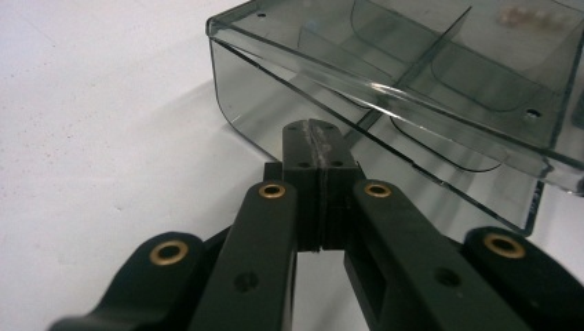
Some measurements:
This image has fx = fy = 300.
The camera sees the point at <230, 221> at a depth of 4.7 in.
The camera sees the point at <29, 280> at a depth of 3.9 in.
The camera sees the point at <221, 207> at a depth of 4.8 in.
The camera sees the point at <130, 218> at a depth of 4.5 in.
